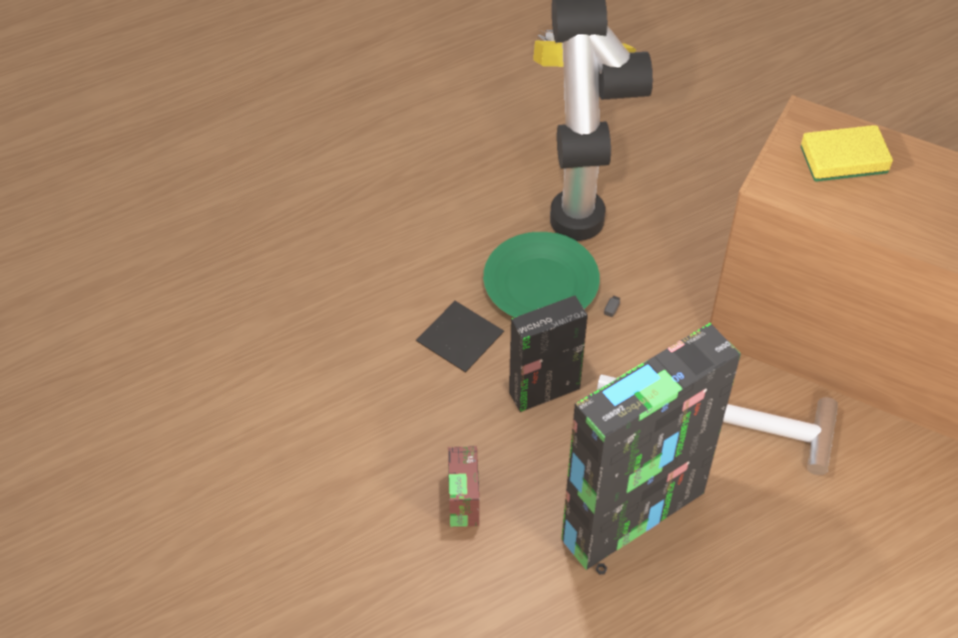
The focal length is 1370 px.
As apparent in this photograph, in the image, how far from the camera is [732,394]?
1916mm

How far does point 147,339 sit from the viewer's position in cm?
197.4

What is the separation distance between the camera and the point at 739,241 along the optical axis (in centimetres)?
178.6

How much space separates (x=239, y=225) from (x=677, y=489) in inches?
31.45

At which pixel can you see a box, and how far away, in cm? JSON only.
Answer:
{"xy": [547, 353], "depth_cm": 181.0}

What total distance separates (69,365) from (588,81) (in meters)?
0.83

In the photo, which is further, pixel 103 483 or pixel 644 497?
pixel 103 483

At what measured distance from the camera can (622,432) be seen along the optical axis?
4.970 feet

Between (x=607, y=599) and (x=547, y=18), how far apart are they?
109.2 centimetres

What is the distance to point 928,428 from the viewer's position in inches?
74.04

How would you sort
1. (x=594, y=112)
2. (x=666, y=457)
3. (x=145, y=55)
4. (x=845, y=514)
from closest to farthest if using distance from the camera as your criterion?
(x=666, y=457)
(x=845, y=514)
(x=594, y=112)
(x=145, y=55)

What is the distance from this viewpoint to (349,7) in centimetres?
240.0

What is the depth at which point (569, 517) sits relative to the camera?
1716mm

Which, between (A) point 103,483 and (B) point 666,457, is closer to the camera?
(B) point 666,457

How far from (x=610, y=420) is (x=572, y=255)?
0.58 meters

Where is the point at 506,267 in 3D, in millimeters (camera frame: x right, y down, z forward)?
(41, -76, 2041)

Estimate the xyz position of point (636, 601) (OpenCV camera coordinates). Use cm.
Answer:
(19.8, 35.6, 173.0)

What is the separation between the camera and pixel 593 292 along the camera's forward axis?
2.00m
